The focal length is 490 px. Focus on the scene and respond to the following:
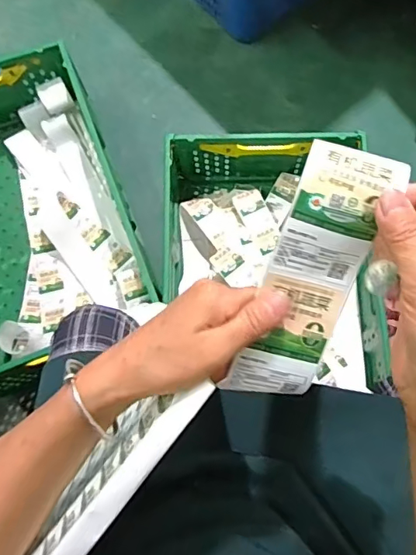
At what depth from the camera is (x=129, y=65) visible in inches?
47.57

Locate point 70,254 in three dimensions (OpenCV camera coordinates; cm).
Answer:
(-29.6, -5.2, 110.6)

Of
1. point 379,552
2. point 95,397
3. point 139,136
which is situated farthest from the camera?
point 139,136

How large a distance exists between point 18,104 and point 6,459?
98.1cm

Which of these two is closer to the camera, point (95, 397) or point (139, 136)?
point (95, 397)

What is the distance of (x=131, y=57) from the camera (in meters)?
1.22

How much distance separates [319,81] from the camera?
1209 mm

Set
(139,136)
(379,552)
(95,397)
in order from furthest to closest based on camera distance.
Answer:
1. (139,136)
2. (379,552)
3. (95,397)

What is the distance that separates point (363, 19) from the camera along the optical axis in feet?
3.97

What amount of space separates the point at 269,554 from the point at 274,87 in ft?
3.44

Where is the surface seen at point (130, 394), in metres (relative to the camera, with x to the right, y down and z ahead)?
(-0.045, 0.070, 0.304)

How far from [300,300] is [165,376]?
0.10m

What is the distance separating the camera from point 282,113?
118.2 centimetres

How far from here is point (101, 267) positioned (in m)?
1.09

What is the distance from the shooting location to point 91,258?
1104mm

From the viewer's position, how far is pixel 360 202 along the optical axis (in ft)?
0.90

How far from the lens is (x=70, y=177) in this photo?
113.5 centimetres

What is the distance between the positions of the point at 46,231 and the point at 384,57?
3.106 feet

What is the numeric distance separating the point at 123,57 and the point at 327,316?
1109 millimetres

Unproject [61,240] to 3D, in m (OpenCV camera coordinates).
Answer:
(-0.317, -0.085, 1.113)

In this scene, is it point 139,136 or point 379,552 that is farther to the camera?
point 139,136

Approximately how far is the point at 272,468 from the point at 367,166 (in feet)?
1.29
